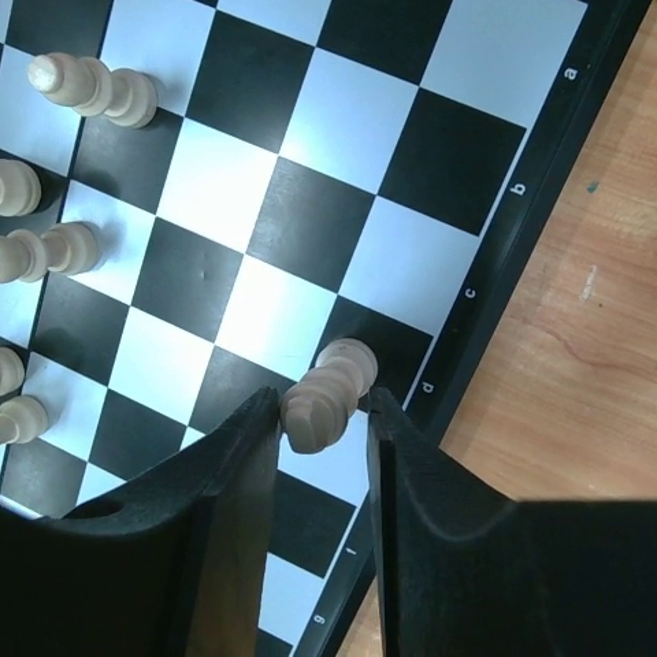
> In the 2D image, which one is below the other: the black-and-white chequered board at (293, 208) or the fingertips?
the fingertips
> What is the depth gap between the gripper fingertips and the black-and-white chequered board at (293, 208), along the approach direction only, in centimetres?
6 centimetres
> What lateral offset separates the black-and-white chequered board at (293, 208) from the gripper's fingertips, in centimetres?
1 centimetre left
